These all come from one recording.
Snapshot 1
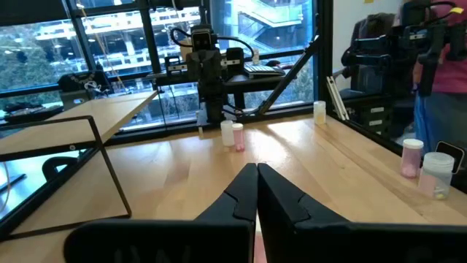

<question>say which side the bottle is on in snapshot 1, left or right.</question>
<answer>right</answer>
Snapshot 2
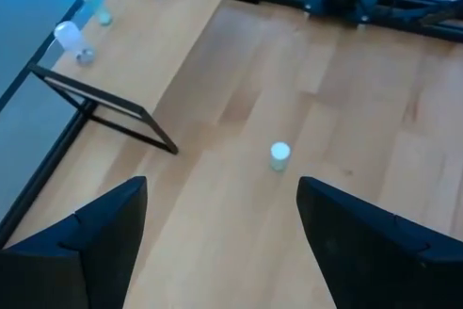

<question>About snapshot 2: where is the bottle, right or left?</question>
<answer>left</answer>
